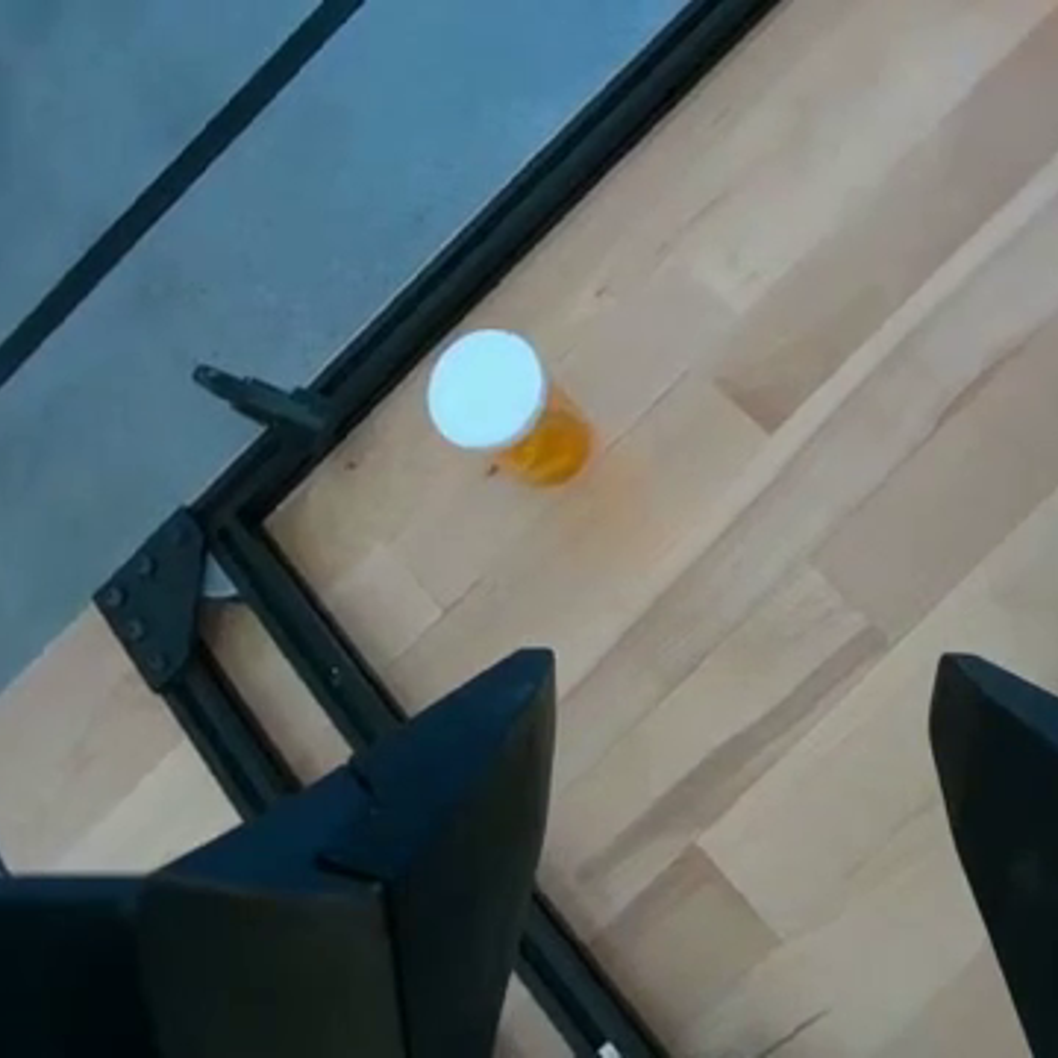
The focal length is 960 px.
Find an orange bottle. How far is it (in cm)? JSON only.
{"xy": [506, 412], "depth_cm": 34.5}
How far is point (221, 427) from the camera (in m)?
1.52
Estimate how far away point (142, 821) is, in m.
0.43
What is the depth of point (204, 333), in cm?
156.8
